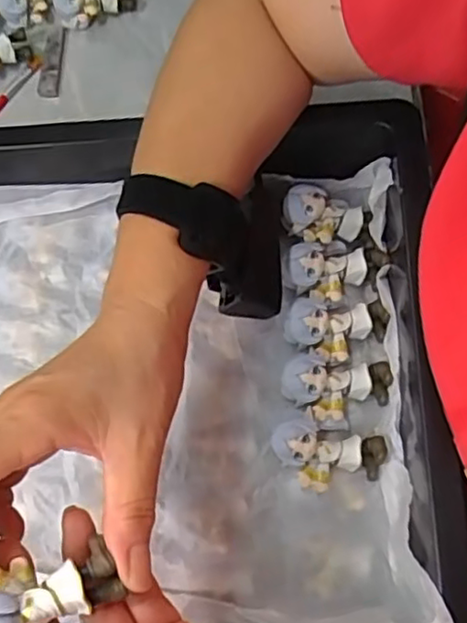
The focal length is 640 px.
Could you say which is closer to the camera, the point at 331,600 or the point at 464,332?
the point at 464,332

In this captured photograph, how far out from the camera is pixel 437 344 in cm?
28.6

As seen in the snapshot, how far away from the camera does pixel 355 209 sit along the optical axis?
1.338 feet

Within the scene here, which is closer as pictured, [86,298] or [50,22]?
[86,298]

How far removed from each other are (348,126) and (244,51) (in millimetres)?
91

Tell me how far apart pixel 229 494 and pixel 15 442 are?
16.9 centimetres

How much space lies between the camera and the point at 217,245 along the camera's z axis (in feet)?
1.052

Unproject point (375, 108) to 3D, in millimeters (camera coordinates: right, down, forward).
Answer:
(84, -120, 382)

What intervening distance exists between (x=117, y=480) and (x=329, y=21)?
236mm

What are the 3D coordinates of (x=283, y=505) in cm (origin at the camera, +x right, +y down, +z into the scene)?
(2.9, 11.4, 37.5)

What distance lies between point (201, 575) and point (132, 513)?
0.130 meters

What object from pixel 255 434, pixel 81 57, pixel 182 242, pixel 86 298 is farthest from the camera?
pixel 81 57

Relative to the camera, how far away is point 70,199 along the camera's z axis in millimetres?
447

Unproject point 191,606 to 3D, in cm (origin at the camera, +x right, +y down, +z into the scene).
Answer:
(-2.2, 15.7, 33.9)

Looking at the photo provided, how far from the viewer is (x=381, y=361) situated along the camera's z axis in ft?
1.289

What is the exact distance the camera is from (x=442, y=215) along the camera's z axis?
26.4cm

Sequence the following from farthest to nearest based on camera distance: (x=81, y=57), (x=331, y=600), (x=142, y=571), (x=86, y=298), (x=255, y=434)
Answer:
1. (x=81, y=57)
2. (x=86, y=298)
3. (x=255, y=434)
4. (x=331, y=600)
5. (x=142, y=571)

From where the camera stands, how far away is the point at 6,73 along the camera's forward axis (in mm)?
523

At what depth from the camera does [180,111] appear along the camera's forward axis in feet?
1.080

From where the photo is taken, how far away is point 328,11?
312 millimetres

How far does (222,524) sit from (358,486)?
82mm

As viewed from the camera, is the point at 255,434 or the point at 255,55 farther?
the point at 255,434
